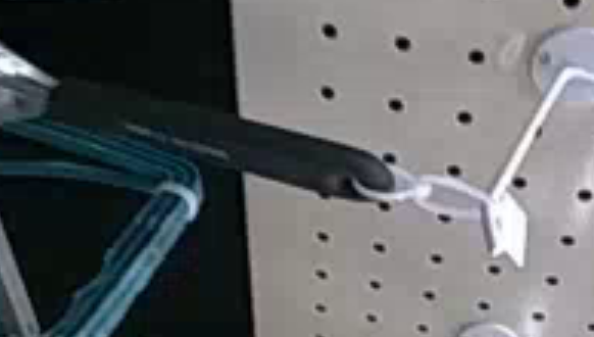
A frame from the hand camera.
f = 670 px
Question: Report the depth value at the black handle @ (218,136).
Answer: 9.1 inches

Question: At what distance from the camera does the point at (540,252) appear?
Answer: 11.9 inches

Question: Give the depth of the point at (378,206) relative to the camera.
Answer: 12.4 inches

